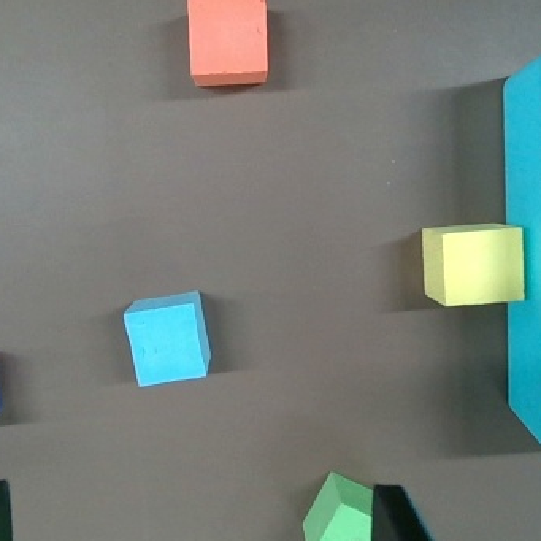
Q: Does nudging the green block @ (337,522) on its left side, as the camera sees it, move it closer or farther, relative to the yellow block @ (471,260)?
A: Closer.
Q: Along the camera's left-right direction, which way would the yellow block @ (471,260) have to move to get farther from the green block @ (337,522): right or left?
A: Right.
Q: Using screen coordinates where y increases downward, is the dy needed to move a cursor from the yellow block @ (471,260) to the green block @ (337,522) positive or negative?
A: Positive.
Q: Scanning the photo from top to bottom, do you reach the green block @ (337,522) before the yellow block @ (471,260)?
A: No.
